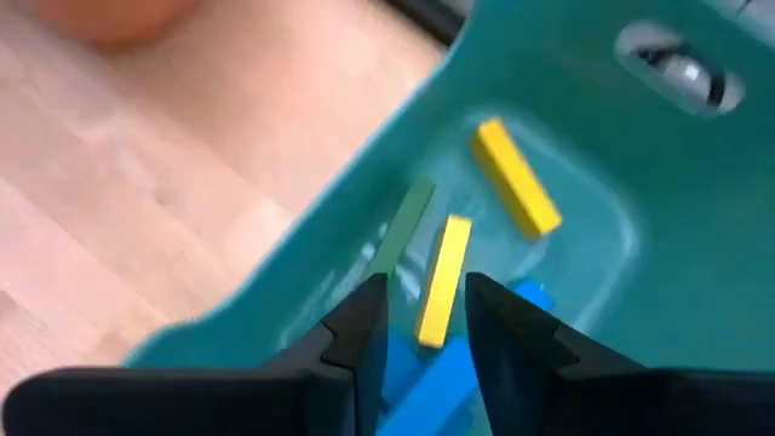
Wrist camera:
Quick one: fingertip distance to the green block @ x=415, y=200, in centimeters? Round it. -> ~12 cm
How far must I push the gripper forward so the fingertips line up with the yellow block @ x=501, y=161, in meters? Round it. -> ~0.14 m
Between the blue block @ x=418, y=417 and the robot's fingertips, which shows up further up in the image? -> The robot's fingertips
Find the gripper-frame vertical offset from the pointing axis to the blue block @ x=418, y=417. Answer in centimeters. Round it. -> Down 11 cm
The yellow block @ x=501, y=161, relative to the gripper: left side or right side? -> Right
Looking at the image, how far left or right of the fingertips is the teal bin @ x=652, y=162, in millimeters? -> Right 143 mm
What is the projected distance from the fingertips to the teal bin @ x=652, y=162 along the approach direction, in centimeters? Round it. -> ~13 cm
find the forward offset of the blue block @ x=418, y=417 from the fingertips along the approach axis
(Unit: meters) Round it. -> ~0.05 m
